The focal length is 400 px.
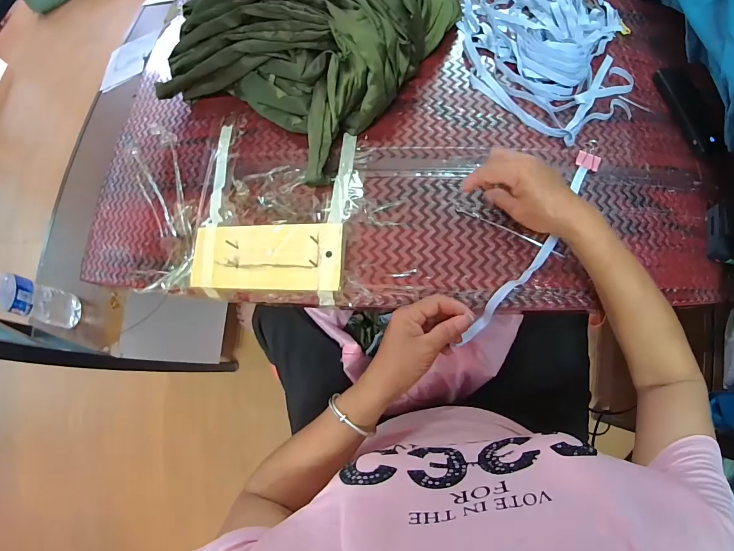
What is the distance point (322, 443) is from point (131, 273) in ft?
1.251

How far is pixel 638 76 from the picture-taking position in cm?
45.7

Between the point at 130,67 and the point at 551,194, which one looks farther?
the point at 130,67

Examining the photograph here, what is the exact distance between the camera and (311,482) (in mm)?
374

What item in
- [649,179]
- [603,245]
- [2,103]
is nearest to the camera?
[603,245]

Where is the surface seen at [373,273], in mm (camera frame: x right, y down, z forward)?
(8, -2, 470)

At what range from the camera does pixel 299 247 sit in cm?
46.4

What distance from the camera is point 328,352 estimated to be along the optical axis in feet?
1.935

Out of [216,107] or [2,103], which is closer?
[216,107]

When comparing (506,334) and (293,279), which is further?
(506,334)

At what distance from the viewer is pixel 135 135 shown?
0.584 m

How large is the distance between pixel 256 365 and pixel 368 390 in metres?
0.674

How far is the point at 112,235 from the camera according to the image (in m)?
0.548

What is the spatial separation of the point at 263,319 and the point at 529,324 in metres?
0.415

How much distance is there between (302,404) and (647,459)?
47.1 centimetres

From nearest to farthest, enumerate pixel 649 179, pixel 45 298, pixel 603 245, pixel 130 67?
pixel 603 245
pixel 649 179
pixel 45 298
pixel 130 67

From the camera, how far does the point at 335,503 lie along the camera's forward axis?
0.279 meters

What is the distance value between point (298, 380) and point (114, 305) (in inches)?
13.22

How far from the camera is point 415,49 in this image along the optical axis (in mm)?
458

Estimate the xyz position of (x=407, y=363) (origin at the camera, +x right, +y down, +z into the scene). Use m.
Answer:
(0.038, 0.083, 0.368)

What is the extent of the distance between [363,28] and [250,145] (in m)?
0.238

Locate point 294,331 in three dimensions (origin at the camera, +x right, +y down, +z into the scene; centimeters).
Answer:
(-10.9, 8.5, 59.0)

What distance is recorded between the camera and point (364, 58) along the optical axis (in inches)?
16.59
